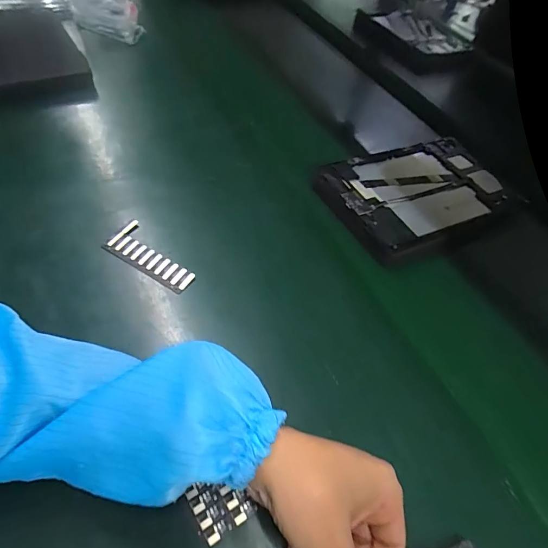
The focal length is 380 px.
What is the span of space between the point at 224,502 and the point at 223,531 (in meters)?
0.016

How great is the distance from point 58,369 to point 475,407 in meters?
0.445

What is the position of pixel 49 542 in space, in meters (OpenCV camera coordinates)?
(-0.139, 0.167, 0.239)

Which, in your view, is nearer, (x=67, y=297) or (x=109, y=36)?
(x=67, y=297)

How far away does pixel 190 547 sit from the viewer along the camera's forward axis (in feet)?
0.800

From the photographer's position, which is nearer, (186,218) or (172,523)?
(172,523)

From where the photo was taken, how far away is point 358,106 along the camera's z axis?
1.195 meters

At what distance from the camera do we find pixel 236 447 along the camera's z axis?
8.01 inches

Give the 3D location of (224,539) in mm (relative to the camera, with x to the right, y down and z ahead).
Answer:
(-32, 171, 247)

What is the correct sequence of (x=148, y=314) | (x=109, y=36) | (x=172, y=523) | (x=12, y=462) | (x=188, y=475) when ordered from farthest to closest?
(x=109, y=36) > (x=148, y=314) > (x=172, y=523) > (x=12, y=462) > (x=188, y=475)

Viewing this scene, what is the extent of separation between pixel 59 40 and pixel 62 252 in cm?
46.5

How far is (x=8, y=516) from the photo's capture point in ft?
0.790

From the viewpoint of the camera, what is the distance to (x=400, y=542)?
0.228 meters

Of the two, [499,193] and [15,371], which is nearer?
[15,371]

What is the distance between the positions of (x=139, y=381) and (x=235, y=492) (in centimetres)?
11.3

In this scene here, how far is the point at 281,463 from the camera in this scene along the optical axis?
20.5 cm

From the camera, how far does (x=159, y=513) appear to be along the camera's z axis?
253 mm

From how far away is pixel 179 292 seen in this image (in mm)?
356

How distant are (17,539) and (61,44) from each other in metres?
0.700

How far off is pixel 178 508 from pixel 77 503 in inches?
2.54

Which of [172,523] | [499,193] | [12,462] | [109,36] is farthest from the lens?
[109,36]

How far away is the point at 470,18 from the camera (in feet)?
3.279

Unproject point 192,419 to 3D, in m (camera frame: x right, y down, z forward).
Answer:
(-0.042, 0.075, 0.199)
